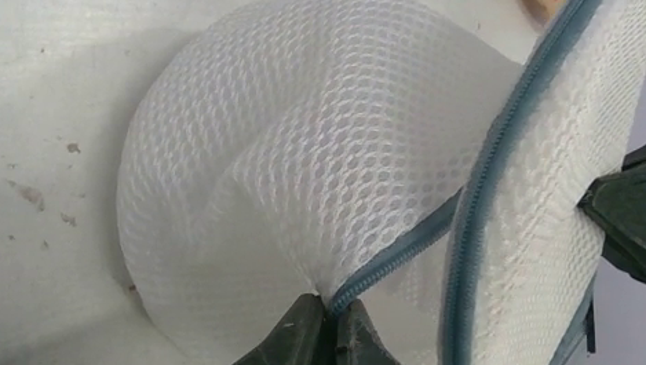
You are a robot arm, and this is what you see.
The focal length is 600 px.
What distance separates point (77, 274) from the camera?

19.1 cm.

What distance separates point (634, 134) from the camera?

64.7 cm.

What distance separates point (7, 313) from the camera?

17.3 cm.

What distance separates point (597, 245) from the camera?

24.4 cm.

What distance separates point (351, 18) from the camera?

18.1 cm.

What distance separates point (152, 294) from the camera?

19.2 cm.

